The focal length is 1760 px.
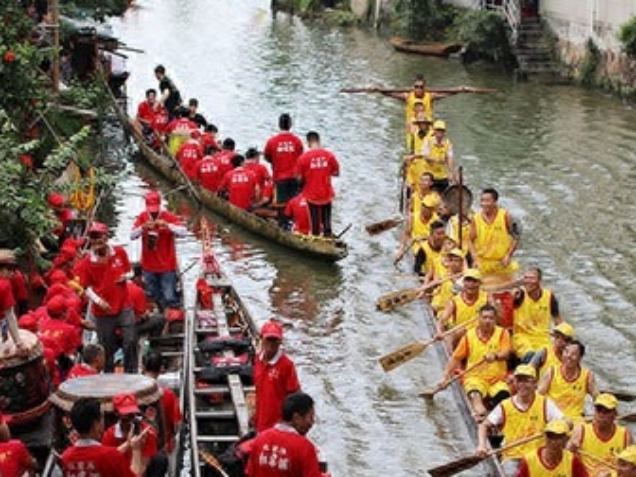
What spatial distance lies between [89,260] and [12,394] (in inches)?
112

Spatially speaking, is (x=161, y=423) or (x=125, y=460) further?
(x=161, y=423)

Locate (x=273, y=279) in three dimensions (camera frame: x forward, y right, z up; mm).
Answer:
(22952, -581, -532)

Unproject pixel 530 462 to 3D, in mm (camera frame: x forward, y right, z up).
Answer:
(12646, 1539, -1620)

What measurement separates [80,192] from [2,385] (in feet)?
29.0

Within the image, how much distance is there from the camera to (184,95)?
39629 mm

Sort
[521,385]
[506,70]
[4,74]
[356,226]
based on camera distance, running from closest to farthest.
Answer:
[521,385]
[4,74]
[356,226]
[506,70]

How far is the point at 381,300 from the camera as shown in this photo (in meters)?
19.4

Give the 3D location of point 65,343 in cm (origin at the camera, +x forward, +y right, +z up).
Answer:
(1499, -216, -90)

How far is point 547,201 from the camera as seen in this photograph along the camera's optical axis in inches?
1078

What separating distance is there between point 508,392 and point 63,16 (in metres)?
20.9

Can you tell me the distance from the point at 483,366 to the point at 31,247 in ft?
19.0

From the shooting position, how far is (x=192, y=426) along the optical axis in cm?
1486

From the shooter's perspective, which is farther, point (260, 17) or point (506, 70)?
point (260, 17)

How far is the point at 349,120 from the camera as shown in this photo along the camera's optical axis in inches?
1421

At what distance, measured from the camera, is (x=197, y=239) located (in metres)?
25.1

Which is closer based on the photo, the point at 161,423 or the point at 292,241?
the point at 161,423

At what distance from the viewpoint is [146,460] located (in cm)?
1284

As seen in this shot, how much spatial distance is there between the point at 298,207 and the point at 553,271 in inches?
138

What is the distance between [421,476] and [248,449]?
5.12 metres

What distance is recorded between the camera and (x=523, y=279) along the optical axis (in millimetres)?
16431

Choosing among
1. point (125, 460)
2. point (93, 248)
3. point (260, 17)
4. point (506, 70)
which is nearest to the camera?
point (125, 460)

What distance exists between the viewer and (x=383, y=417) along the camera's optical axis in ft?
56.3
